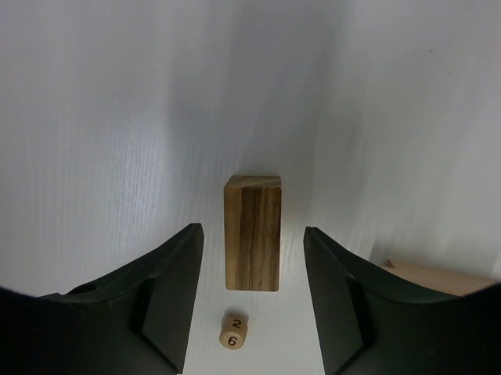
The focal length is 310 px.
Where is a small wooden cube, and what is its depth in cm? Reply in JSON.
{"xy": [233, 331], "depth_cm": 19.6}
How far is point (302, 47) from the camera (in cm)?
16.2
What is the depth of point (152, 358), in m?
0.081
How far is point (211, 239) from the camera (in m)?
0.194
